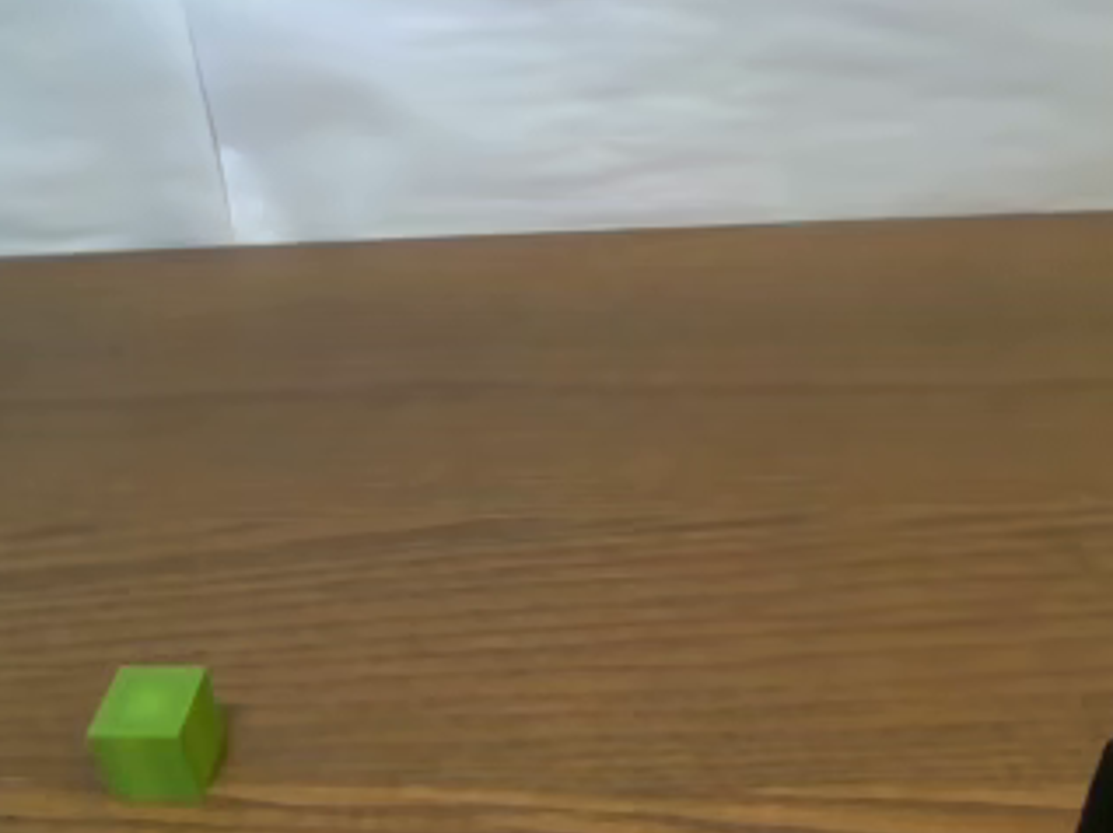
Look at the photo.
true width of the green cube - 3.5 centimeters.
